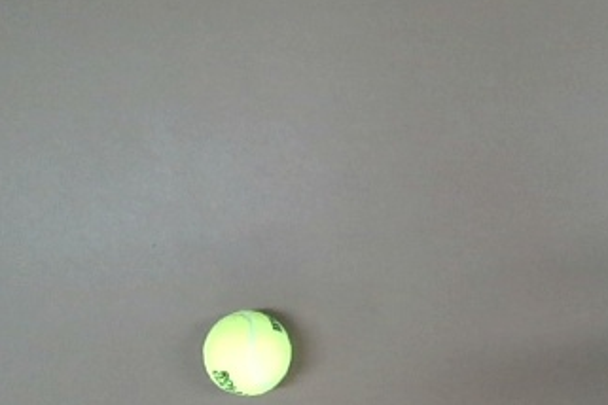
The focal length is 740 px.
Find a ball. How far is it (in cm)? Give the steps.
Position in the image: (247, 347)
Edges: (203, 352), (290, 352)
Apparent span = 290 - 203 = 87 px
Actual span ≈ 6.8 cm
Depth = focal length × actual span / apparent span = 740 × 6.8 / 87 = 57.8 cm
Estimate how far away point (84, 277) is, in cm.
61.3
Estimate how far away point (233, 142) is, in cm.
59.9
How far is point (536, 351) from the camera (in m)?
0.616
